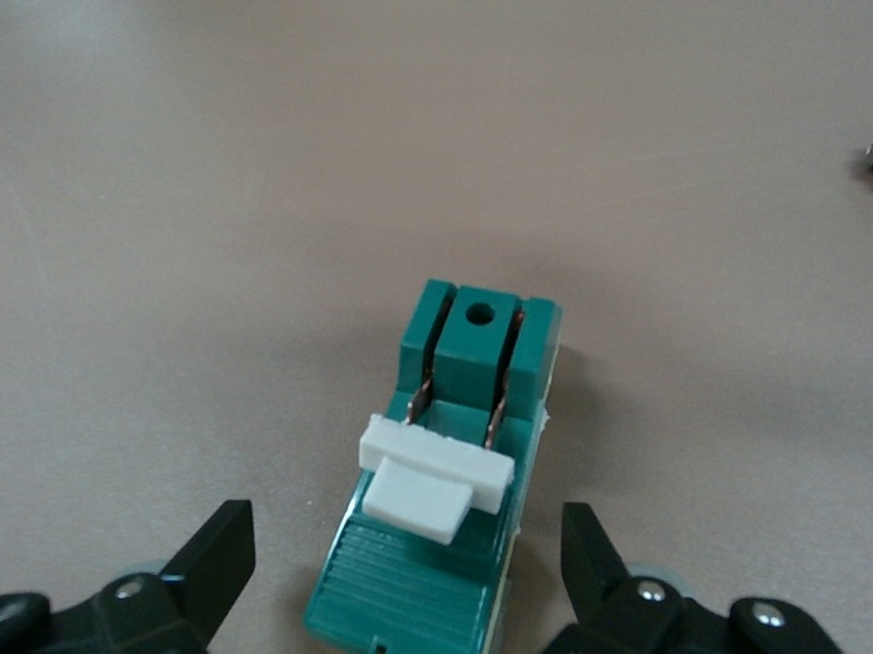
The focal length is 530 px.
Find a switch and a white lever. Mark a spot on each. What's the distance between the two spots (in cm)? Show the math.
Switch: at (472, 346), depth ~ 15.2 cm
White lever: at (434, 478), depth ~ 12.8 cm
Difference in the image plane ~ 3.3 cm
Depth difference = 15.2 - 12.8 = 2.4 cm
Straight-line distance = sqrt(difference in the image plane**2 + depth difference**2) = sqrt(3.3**2 + 2.4**2) = 4.1 cm
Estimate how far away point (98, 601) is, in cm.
10.3
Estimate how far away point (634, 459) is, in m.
0.177
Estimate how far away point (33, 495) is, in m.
0.188
